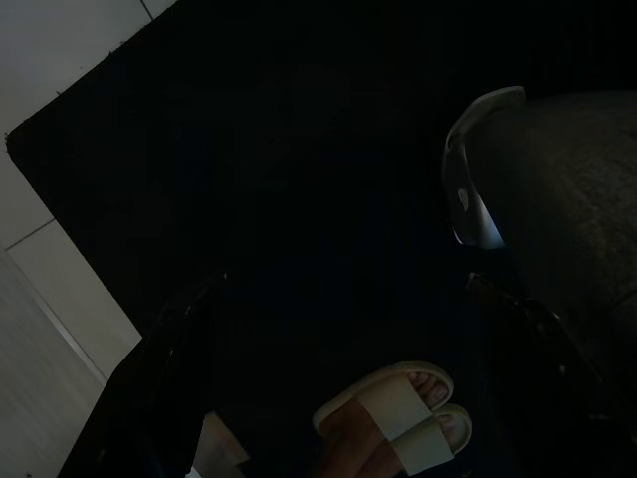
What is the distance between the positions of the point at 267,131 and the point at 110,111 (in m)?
0.22

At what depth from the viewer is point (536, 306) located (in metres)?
0.08

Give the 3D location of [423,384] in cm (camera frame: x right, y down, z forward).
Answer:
(14.7, 20.4, 55.7)

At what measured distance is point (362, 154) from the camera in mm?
502

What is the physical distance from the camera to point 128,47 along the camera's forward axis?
0.51 m

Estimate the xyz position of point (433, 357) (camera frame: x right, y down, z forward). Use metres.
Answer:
(0.168, 0.172, 0.580)

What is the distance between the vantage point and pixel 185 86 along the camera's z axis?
0.51 m

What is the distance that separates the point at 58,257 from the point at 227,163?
33.6cm

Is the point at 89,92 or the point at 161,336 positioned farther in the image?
the point at 89,92

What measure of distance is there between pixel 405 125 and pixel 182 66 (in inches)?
11.44

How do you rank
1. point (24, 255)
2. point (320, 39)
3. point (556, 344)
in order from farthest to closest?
point (24, 255) → point (320, 39) → point (556, 344)

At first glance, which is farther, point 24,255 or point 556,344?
point 24,255

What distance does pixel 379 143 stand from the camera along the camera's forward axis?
19.51 inches

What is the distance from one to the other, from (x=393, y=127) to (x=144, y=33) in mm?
335

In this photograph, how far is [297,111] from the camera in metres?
0.50

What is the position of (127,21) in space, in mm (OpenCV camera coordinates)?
(-242, -276, 500)

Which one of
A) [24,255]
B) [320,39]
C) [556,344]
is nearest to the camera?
[556,344]

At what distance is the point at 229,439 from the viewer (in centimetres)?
68.6

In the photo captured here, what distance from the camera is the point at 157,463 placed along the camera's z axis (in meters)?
0.07

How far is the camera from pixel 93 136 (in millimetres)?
550

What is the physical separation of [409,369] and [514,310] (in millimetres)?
514
